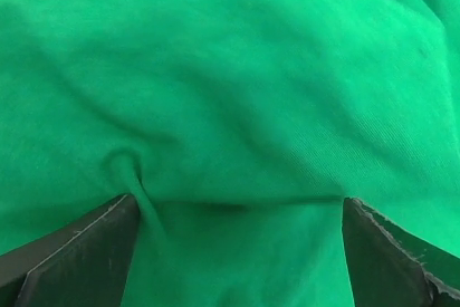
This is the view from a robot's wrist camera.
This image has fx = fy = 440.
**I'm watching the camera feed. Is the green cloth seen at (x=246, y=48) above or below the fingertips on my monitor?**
Above.

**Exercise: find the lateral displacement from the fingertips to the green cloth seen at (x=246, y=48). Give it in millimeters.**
Right by 3 millimetres.

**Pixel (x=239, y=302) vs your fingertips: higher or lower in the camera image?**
Lower.

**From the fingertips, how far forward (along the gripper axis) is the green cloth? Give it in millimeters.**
Approximately 33 millimetres.

